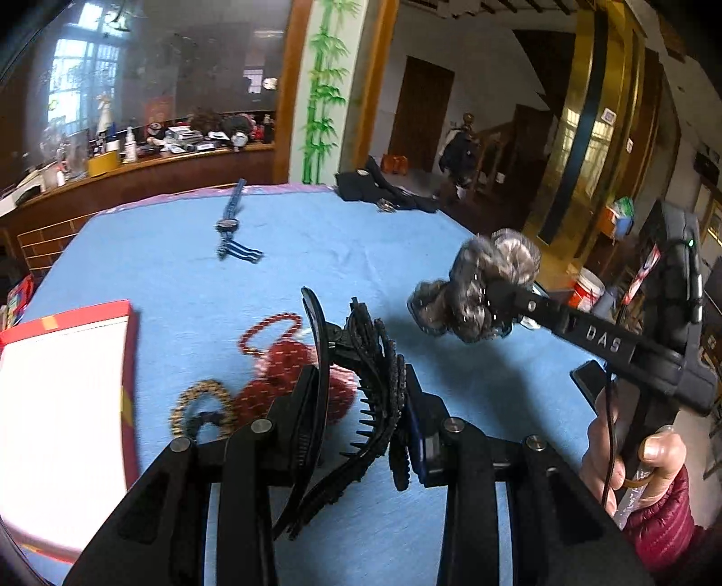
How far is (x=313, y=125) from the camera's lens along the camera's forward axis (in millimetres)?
789

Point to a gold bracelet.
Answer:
[198,400]

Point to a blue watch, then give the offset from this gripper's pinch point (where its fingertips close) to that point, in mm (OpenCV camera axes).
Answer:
(230, 225), offset (-213, -163, 285)

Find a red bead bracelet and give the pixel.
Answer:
[266,333]

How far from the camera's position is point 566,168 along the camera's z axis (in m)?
1.27

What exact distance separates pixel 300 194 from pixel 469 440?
0.62 m

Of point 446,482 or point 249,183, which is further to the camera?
point 249,183

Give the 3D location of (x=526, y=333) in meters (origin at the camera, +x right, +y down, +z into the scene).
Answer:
(0.235, 0.044, 0.336)

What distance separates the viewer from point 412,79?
10.699 ft

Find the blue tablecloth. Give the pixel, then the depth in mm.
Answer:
(180, 280), 306 mm

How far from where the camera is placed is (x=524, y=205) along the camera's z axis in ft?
7.79

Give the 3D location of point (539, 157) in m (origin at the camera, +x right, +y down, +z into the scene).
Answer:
(2.201, -1.758, 2.505)

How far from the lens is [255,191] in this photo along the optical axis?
57.0 centimetres

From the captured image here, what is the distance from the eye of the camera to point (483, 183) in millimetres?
2735

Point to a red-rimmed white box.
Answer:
[59, 397]

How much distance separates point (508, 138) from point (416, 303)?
3276 mm

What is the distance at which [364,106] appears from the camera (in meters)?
0.69

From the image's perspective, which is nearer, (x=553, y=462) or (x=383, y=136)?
(x=553, y=462)

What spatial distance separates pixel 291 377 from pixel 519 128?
13.488ft

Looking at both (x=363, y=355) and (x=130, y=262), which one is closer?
(x=363, y=355)

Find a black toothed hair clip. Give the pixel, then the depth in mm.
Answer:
(374, 374), 113 mm

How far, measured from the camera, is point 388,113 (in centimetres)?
359.7

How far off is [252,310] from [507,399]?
29.1 cm
